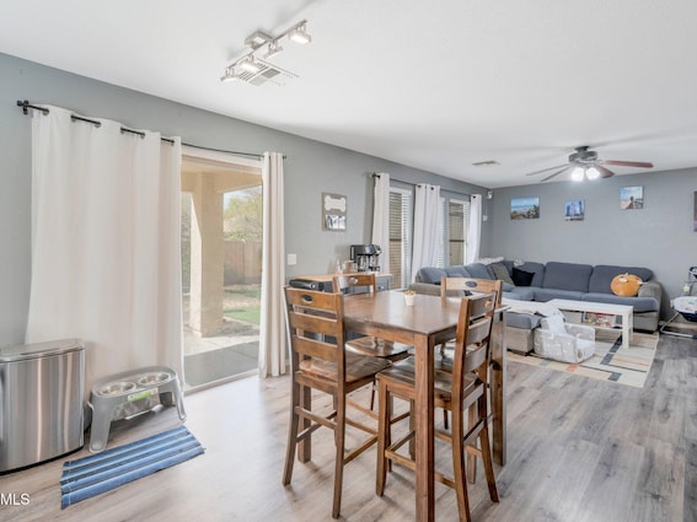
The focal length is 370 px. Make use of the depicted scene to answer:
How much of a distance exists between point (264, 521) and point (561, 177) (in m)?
6.81

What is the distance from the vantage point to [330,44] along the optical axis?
217 cm

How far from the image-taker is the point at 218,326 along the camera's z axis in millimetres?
3568

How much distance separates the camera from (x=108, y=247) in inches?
101

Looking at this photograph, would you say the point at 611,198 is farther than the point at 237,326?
Yes

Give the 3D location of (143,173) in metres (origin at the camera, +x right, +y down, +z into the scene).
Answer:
(-1.56, -0.66, 2.73)

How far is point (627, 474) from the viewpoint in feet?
7.13

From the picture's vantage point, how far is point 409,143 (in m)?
4.34

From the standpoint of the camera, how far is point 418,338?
63.5 inches

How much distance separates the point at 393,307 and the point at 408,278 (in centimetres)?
365

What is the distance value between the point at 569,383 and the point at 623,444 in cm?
105

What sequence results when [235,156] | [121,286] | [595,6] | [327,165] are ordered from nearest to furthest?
[595,6], [121,286], [235,156], [327,165]

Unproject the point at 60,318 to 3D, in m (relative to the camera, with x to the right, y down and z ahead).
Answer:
(-1.92, 0.39, 2.38)

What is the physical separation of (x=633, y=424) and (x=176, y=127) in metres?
4.23

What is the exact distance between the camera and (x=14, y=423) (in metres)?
2.03

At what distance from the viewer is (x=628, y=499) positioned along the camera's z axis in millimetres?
1968

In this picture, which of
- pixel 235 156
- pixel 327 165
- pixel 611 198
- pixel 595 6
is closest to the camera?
pixel 595 6

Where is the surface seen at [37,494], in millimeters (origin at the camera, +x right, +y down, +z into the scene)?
(-1660, 1244, 1893)

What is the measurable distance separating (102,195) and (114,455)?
5.67 feet

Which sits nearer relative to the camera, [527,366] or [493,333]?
[493,333]

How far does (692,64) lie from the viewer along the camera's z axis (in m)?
2.44

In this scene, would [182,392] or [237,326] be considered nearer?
[182,392]

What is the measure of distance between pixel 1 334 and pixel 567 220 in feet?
26.1
